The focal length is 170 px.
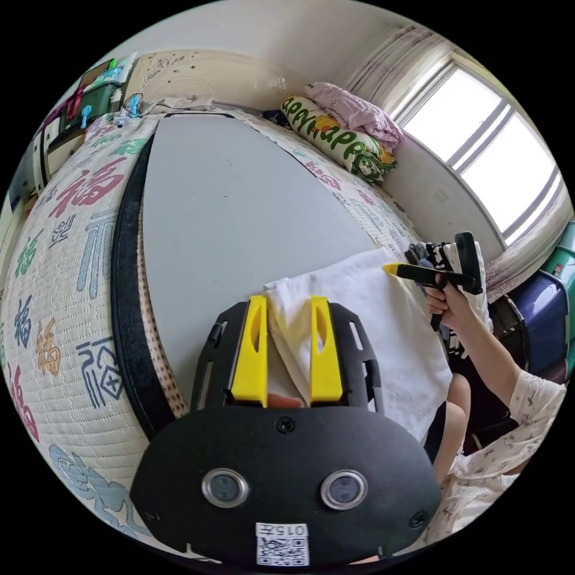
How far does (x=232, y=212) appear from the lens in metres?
0.344

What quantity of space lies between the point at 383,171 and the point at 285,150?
1.423 m

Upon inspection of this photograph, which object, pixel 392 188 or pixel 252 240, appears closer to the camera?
pixel 252 240

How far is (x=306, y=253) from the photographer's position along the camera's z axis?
369mm

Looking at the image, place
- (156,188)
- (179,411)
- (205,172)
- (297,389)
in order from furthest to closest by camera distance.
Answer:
(205,172) > (156,188) > (297,389) > (179,411)

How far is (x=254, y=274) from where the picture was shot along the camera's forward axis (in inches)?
11.41

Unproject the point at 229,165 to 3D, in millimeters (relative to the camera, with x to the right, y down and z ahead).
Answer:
(-202, -429, 448)

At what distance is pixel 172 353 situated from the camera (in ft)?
0.599

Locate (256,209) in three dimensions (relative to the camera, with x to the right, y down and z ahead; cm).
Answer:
(-8.2, -20.9, 38.2)

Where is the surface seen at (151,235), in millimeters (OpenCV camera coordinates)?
(-254, -107, 237)

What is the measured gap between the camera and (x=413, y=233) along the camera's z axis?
4.273 feet

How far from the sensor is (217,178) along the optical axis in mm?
388

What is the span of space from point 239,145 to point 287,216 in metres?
0.562

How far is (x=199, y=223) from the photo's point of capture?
294 millimetres

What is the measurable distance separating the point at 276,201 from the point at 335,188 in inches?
20.52

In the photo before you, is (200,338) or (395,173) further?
(395,173)

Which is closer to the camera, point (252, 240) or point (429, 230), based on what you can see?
point (252, 240)

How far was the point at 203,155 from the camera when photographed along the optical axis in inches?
17.03

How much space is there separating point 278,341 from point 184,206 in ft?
1.108

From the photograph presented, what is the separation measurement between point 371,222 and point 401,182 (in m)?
1.562

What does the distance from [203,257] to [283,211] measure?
0.258 m

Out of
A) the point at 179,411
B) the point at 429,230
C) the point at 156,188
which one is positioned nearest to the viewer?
the point at 179,411

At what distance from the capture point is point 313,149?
1245 mm
